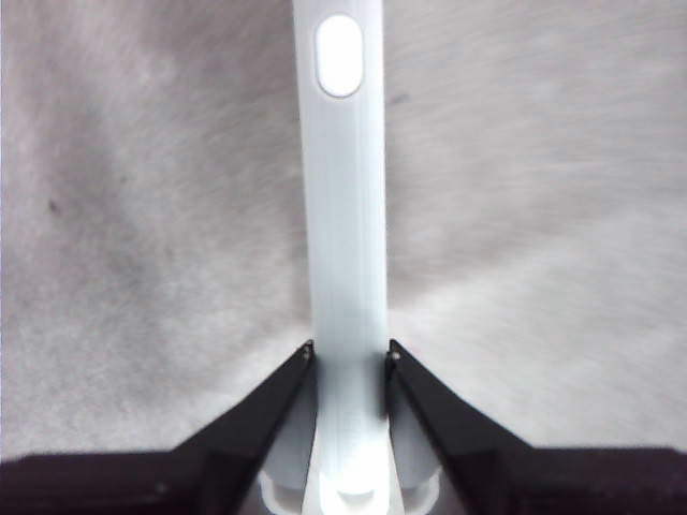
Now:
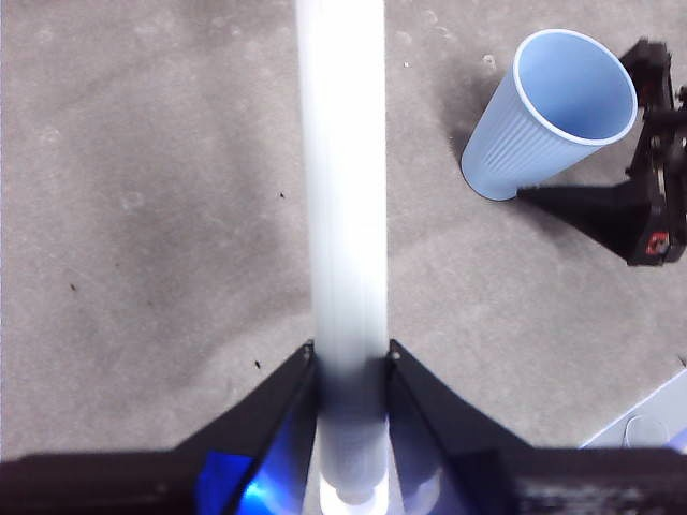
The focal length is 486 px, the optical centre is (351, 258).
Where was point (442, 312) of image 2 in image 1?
[610, 335]
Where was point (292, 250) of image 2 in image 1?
[398, 199]
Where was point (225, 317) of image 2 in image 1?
[281, 292]
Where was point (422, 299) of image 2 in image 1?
[584, 310]
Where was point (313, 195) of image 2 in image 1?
moved
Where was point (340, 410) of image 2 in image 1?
moved
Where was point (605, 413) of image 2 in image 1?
out of view
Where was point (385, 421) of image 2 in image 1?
moved
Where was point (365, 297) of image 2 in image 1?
moved
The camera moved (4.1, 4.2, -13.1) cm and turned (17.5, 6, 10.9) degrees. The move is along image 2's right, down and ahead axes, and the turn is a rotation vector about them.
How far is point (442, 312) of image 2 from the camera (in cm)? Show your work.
Match in image 1: (610, 335)
Lens distortion: small
Corrected for the turn = (610, 335) rotated by (-17.5, -6, -10.9) degrees = (590, 441)
Shift in x = 590 - 442 = 148 px
Pixels from centre = 590 - 351 = 239 px
Depth = (focal length * move right - pixels from centre * move ahead) / shift = (486 * 4.1 - 239 * (-13.1)) / 148 = (1992.6 - (-3130.9)) / 148 = 5123.5 / 148 = 34.6 cm
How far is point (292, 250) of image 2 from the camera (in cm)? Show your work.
Match in image 1: (398, 199)
Lens distortion: small
Corrected for the turn = (398, 199) rotated by (-17.5, -6, -10.9) degrees = (349, 345)
Shift in y = 345 - 250 = 95 px
Pixels from centre = 345 - 258 = 87 px
Depth = (focal length * move down - pixels from centre * move ahead) / shift = (486 * 4.2 - 87 * (-13.1)) / 95 = (2041.2 - (-1139.7)) / 95 = 3180.9 / 95 = 33.5 cm
